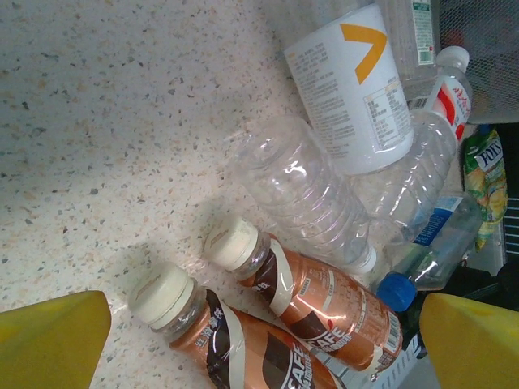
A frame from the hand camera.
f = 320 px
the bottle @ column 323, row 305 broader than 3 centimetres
Yep.

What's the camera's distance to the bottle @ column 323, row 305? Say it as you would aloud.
Twenty centimetres.

